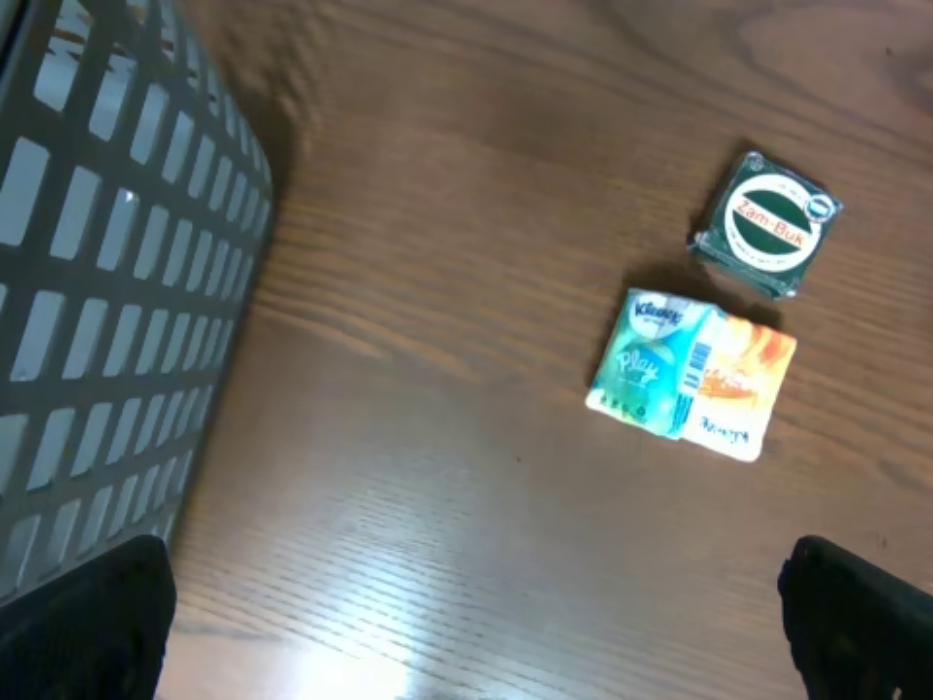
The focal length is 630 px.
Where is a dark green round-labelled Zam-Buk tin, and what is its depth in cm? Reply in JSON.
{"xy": [774, 212], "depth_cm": 35.9}
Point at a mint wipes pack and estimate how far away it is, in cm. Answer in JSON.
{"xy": [650, 376], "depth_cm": 34.0}
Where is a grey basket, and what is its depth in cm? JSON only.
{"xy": [59, 175], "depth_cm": 16.9}
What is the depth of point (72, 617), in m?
0.077
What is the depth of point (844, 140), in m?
0.384
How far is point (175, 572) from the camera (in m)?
0.380
